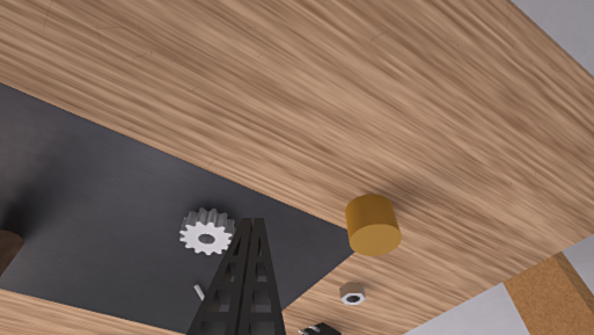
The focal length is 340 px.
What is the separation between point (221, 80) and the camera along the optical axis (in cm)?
23.2

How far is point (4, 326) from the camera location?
18.45 inches

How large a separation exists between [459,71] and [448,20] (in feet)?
0.124

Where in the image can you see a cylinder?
(372, 225)

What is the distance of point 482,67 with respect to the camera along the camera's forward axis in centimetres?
22.9

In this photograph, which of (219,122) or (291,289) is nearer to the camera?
(219,122)

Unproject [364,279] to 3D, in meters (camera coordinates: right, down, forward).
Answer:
(0.078, 0.130, 0.401)

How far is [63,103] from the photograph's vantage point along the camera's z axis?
0.794 feet

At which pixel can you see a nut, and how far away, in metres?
(352, 290), 0.396 metres

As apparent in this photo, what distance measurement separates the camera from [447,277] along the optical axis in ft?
1.310

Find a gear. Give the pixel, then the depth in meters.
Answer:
(207,225), 0.307 meters

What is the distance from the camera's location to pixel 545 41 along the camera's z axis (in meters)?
0.218

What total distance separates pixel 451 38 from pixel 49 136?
30.0cm

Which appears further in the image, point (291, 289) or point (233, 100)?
point (291, 289)

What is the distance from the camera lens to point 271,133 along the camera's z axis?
0.262m

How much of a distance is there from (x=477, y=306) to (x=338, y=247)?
207.5 centimetres

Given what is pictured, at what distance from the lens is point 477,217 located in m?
0.330

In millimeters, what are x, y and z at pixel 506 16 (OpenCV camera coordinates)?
(128, -92, 207)

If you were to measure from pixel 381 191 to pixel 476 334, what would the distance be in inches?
97.62
